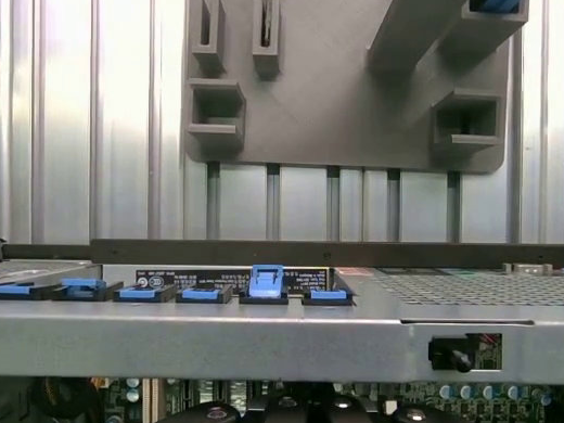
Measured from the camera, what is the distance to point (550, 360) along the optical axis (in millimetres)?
110

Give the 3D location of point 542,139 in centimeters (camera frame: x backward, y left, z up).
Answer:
(-28.3, -17.4, 4.8)

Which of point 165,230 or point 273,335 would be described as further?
point 165,230

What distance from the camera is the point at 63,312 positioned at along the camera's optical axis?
11.7 centimetres

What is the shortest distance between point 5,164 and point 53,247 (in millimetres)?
64

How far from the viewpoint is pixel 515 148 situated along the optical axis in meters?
0.283

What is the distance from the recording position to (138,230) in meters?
0.284

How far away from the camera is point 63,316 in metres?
0.114

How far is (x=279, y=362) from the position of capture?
11.2 cm

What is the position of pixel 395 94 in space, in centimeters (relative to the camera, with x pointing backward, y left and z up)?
(-28.2, -7.4, 7.6)

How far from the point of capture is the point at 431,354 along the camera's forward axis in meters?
0.112

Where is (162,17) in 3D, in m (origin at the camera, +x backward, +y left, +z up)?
(-0.290, 0.080, 0.129)

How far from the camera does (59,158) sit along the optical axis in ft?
0.939

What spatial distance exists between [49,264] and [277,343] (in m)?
0.205

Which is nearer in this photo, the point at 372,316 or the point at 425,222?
the point at 372,316

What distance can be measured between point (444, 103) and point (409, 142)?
0.112 ft

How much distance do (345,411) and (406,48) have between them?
0.701ft

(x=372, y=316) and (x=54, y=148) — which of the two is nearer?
(x=372, y=316)

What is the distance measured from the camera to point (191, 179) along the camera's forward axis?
286 mm

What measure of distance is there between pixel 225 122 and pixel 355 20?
109 mm

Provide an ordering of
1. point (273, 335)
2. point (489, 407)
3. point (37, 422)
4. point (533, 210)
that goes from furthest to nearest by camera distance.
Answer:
point (533, 210) > point (489, 407) > point (37, 422) > point (273, 335)

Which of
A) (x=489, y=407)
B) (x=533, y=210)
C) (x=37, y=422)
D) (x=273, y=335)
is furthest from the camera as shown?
(x=533, y=210)

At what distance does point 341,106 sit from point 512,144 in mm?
117
